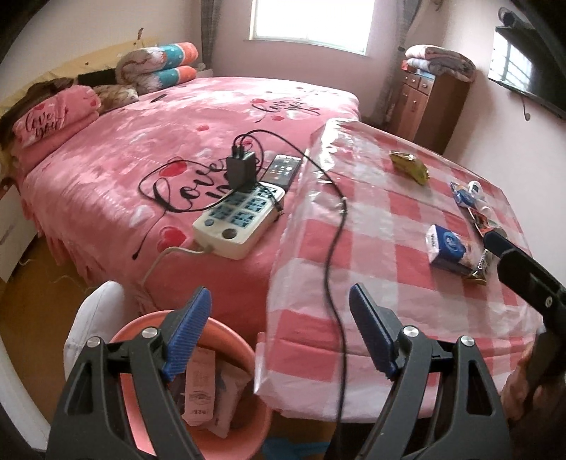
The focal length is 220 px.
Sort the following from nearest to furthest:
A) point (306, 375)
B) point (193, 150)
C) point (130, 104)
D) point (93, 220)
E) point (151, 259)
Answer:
point (306, 375) → point (151, 259) → point (93, 220) → point (193, 150) → point (130, 104)

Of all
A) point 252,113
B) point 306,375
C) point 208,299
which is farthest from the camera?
point 252,113

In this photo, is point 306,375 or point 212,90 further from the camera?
point 212,90

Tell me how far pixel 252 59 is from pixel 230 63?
309mm

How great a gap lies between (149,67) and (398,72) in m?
2.428

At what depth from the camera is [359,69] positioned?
1.865 m

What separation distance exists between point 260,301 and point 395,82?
8.683ft

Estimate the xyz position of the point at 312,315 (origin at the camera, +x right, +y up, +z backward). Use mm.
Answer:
(28, -74, -177)

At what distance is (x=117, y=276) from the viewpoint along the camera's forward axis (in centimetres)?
35.0

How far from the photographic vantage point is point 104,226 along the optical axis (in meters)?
0.355

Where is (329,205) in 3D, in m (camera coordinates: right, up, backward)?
(0.063, 0.033, -0.270)

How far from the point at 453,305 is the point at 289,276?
0.202 metres

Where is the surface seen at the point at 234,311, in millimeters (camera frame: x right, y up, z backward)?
(-68, -118, -300)

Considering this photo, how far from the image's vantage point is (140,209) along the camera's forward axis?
0.374m

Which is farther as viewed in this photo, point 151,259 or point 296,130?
point 296,130

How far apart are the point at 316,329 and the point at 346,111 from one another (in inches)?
40.17

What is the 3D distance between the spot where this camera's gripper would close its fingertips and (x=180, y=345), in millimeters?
71

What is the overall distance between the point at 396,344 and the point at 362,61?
9.090 feet

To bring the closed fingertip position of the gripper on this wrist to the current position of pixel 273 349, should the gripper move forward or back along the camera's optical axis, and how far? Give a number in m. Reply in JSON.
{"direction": "forward", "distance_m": 0.028}

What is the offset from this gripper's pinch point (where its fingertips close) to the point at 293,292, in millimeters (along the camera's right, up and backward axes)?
(13, -21, -61)

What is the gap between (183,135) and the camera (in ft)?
2.037

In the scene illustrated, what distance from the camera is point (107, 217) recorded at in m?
0.360

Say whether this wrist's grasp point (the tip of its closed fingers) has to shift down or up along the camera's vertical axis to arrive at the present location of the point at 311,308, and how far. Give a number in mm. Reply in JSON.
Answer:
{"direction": "down", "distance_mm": 33}

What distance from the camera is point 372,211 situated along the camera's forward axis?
27.1 centimetres

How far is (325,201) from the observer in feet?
0.896

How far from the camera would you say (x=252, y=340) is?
31.0 centimetres
